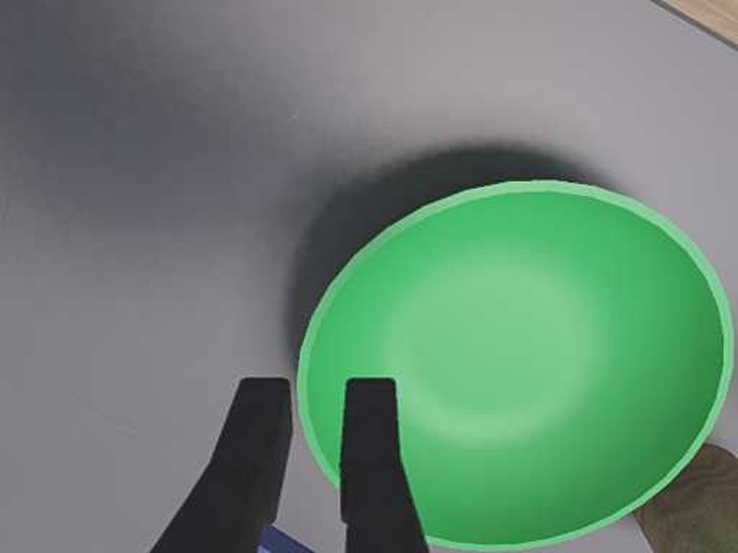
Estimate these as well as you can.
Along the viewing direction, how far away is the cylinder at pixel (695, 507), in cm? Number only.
22.4
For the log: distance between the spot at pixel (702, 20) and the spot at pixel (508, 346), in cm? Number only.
102.0
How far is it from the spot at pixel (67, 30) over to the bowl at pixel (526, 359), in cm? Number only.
18.7
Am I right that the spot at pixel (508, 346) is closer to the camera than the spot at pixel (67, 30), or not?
No.
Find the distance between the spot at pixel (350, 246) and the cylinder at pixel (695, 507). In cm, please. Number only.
15.8
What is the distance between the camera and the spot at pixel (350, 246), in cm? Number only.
21.2
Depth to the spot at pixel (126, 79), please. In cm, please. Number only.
18.9
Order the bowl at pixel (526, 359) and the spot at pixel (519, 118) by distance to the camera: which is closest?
spot at pixel (519, 118)
